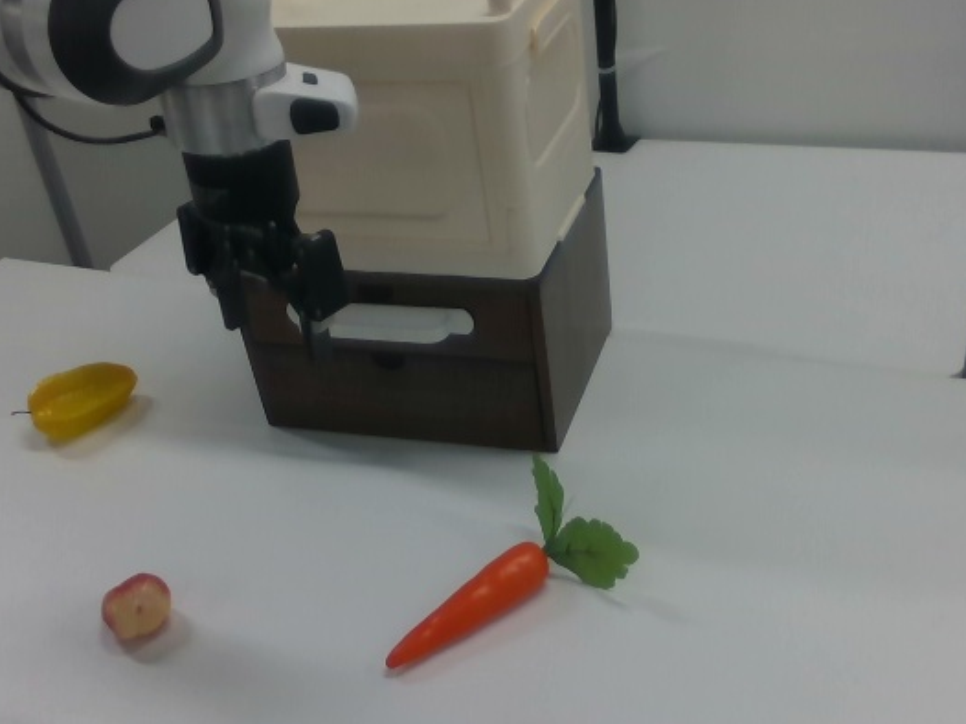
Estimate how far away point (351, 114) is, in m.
0.753
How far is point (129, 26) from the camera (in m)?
0.629
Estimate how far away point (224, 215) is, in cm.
77.4
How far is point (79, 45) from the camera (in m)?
0.621
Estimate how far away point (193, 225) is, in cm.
84.5
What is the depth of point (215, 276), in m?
0.858
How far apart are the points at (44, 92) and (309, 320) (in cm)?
24.0
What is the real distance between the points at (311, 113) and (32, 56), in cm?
18.0
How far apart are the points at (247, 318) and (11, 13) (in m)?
0.319
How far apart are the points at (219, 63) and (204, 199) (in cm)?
10.2
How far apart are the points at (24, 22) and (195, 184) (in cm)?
17.2
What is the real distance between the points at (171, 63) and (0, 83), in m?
0.123
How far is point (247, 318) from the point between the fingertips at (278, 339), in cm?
4.4
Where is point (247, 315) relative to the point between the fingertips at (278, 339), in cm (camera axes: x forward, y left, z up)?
2.6, 3.0, 2.0
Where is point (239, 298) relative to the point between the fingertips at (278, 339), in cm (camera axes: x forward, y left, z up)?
1.5, 3.3, 3.3
